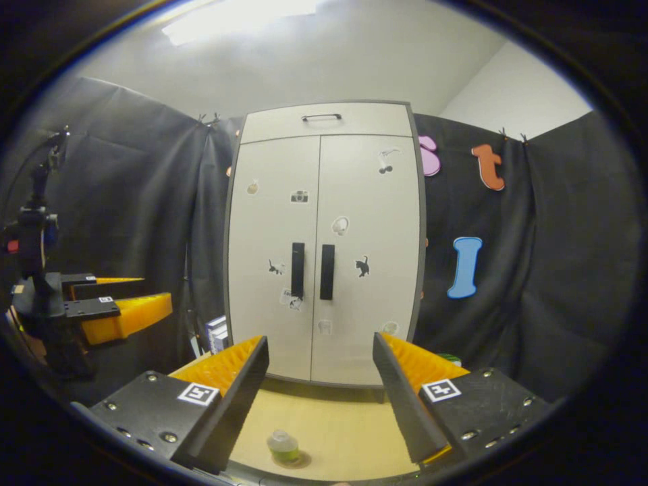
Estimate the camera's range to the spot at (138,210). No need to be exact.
That's 61 centimeters.
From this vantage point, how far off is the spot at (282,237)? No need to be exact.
I'd estimate 53 centimeters.
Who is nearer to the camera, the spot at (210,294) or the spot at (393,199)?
The spot at (393,199).
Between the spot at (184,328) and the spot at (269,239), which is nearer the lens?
The spot at (269,239) is closer to the camera.
